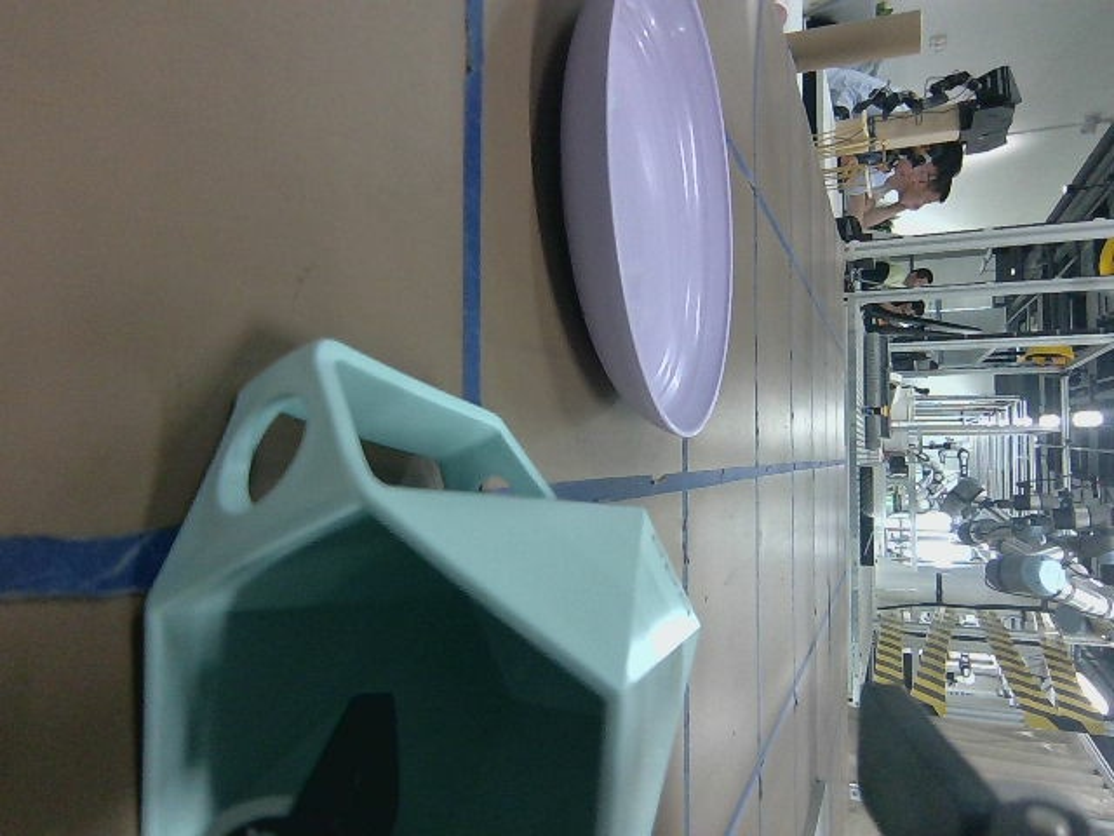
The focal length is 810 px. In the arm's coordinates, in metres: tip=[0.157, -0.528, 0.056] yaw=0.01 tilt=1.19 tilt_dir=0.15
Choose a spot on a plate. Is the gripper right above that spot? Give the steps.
Plate: at (644, 148)
Where the gripper would land: (381, 682)
Gap right in the picture ≈ 0.204 m
Gap up in the picture ≈ 0.185 m
Picture right, in the arm's axes = (cos(yaw), sin(yaw)) = (cos(0.01), sin(0.01)) = (1.000, 0.010)
Picture up, in the arm's axes = (-sin(yaw), cos(yaw)) = (-0.010, 1.000)
Move = gap right · picture right + gap up · picture up = 0.204 · (1.000, 0.010) + 0.185 · (-0.010, 1.000) = (0.202, 0.187) m
New position = tip + move = (0.157, -0.528) + (0.202, 0.187) = (0.359, -0.341) m
Length of the move = √(0.202² + 0.187²) = 0.275 m
Lined up (within 0.02 m)? 0.275 ≥ 0.02, so no
